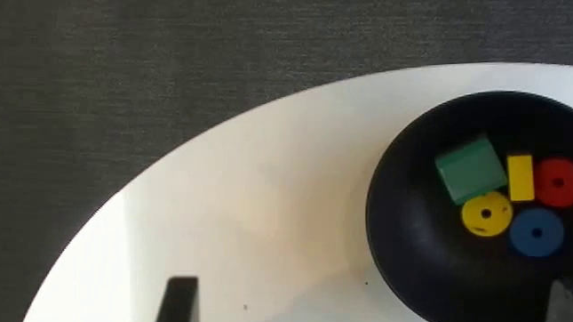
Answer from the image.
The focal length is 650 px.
> Cutting the print down the middle and keeping only the left piece, would you still have most of the yellow block at [521, 169]?
No.
> Turning the image 90 degrees counterclockwise, in which half would the yellow block at [521, 169] land, top or bottom?
Top.
> If this picture were rotated 90 degrees clockwise, which of the green block at [469, 167] or the blue disc at [537, 225] would be further left?
The blue disc.
